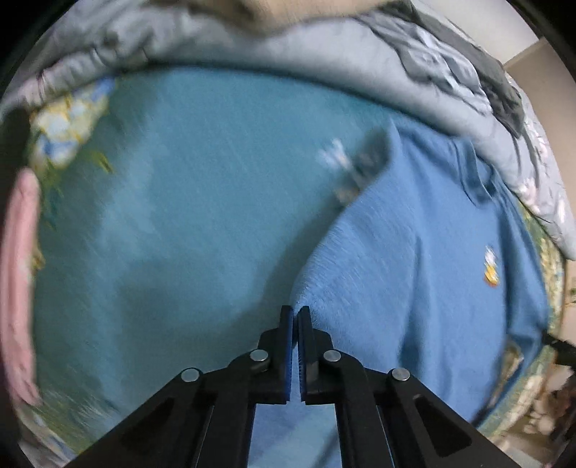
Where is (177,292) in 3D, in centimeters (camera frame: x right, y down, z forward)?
(-10.1, 3.6, 17.8)

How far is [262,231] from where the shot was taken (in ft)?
0.647

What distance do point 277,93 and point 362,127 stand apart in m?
0.108

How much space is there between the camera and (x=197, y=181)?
189 millimetres

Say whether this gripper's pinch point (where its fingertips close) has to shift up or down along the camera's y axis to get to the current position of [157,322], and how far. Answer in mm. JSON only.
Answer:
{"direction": "down", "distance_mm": 30}

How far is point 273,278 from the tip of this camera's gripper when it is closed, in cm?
6.7

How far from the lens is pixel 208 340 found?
178 millimetres

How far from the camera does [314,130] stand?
21.3cm

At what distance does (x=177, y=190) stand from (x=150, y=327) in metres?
0.131

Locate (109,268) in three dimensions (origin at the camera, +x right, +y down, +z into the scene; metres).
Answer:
(-0.180, 0.017, 0.166)

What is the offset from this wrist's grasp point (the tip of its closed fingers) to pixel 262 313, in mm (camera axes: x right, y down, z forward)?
(-25, 20, 59)

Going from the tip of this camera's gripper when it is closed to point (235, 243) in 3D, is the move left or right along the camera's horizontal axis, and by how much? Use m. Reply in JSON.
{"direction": "left", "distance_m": 0.048}

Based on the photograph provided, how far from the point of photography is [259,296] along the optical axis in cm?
19.1

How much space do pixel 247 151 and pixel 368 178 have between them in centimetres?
12.7

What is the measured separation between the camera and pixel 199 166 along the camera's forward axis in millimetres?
190

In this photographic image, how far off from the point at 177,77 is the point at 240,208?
20.7 cm

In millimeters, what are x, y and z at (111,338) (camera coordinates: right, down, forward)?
(-182, 88, 157)

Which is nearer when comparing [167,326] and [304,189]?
[167,326]

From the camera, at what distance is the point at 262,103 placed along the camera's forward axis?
0.205m

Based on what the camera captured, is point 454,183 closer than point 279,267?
No

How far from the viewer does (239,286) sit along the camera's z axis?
0.189 m

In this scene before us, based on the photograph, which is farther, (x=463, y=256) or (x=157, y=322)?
(x=463, y=256)

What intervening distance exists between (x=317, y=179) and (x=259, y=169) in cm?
5.8

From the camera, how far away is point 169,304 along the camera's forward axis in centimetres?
17.5

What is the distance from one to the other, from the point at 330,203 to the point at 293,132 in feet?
0.283
